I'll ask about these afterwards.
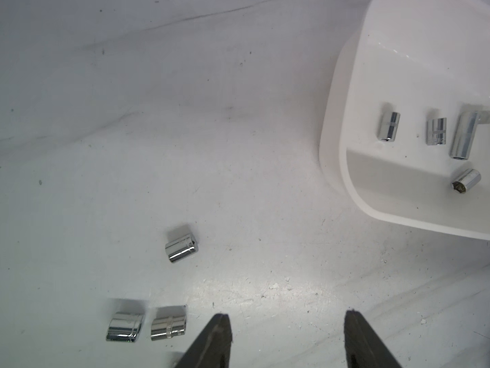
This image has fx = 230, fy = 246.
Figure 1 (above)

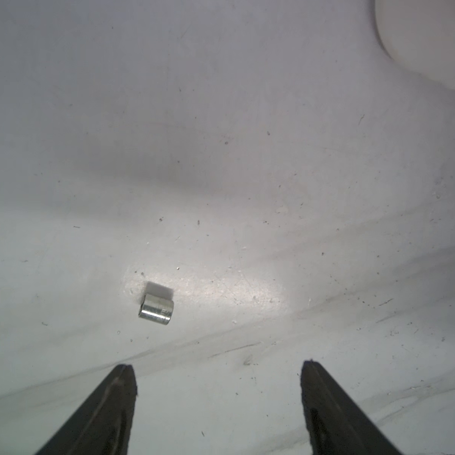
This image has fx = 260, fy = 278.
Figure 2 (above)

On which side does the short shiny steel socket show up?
Left
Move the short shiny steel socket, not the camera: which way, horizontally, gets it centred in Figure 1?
Left
